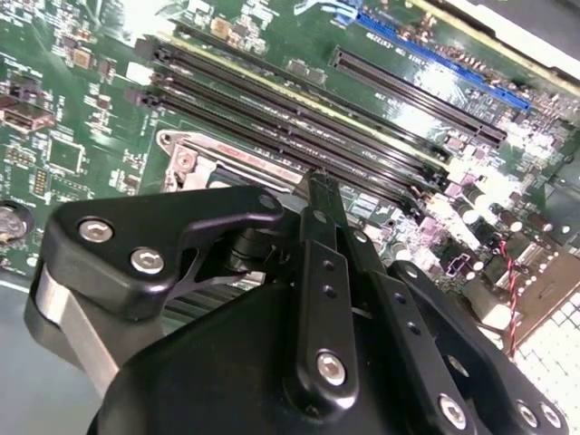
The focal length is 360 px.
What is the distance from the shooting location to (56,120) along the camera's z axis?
0.17m

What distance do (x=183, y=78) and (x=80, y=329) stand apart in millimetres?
122

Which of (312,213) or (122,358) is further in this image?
(312,213)

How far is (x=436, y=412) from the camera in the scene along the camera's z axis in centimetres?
6.3

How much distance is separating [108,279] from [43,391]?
154 mm

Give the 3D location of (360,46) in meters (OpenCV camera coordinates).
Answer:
(0.031, -0.074, 0.157)

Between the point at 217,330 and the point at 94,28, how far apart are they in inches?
5.92

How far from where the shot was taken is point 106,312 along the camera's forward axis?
0.234 feet

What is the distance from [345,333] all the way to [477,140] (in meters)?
0.14

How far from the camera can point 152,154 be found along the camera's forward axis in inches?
7.09

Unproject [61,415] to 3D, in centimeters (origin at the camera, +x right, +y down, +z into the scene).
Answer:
(-10.7, 9.5, 16.7)

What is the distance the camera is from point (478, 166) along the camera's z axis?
183 millimetres

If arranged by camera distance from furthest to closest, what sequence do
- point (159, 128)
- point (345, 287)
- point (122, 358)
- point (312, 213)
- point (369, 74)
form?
1. point (159, 128)
2. point (369, 74)
3. point (312, 213)
4. point (345, 287)
5. point (122, 358)

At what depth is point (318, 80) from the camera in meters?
0.16

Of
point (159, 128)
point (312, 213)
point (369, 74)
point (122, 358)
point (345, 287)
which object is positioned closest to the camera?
point (122, 358)

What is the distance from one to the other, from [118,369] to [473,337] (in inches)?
3.57

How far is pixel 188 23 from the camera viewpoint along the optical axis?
153mm

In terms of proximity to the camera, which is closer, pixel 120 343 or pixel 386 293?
pixel 120 343

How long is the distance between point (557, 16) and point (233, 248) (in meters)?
0.11

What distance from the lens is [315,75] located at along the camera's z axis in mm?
162

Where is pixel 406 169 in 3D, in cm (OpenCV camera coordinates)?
(5.9, -2.2, 18.0)

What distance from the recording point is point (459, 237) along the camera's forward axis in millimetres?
203

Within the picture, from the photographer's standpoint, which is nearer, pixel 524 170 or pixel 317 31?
pixel 317 31
